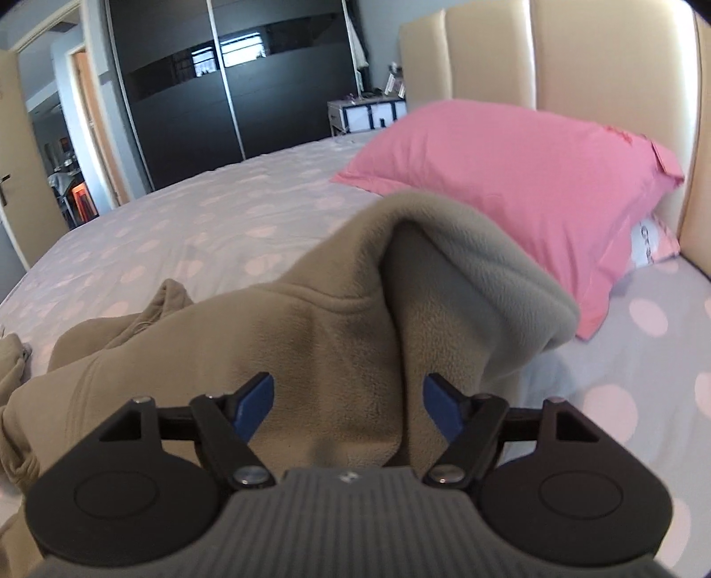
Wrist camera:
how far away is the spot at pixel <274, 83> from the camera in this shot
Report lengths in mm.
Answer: 1917 millimetres
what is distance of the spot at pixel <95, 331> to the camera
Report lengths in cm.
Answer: 41.7 centimetres
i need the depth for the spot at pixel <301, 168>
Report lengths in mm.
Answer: 1054 millimetres
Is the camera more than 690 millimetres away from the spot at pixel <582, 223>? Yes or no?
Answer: No
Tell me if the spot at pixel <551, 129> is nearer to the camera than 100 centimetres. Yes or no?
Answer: Yes
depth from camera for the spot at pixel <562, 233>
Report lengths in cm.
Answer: 36.3 centimetres
